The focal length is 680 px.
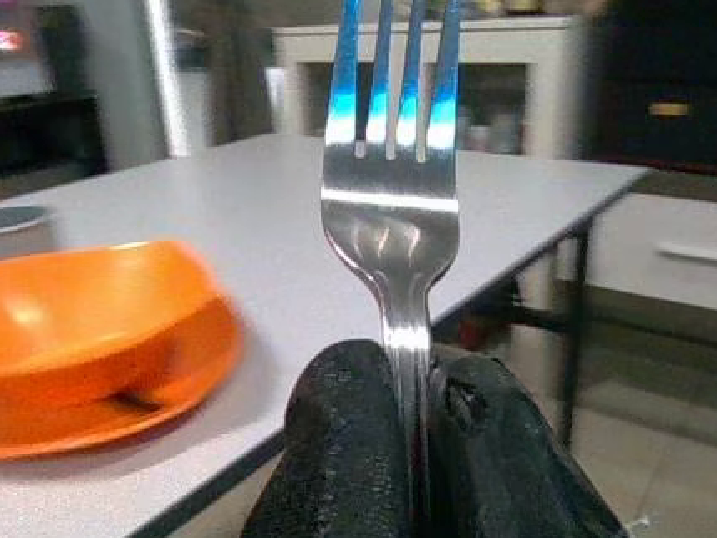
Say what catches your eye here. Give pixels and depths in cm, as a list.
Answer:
- silver fork (391,171): 12.5 cm

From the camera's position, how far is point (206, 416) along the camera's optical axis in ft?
1.297

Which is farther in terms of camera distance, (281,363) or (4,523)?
(281,363)

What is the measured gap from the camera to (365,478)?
0.202 feet

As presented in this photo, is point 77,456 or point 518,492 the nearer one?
point 518,492

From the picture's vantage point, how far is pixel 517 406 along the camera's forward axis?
0.075 m

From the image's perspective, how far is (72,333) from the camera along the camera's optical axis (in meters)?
0.467

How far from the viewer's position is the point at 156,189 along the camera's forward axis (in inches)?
36.52

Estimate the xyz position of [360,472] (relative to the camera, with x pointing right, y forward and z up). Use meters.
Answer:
(0.000, 0.062, -0.019)

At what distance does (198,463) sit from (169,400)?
2.46 inches

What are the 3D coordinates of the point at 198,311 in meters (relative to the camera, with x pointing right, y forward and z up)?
(-0.098, 0.416, -0.026)

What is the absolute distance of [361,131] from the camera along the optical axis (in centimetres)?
13.3

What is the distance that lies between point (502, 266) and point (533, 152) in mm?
821

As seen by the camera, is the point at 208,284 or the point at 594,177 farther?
the point at 594,177

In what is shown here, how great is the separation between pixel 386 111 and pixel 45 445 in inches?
11.77

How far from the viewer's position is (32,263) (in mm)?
483

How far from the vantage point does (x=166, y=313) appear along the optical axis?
45.9 cm

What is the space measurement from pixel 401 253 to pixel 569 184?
80.4 cm
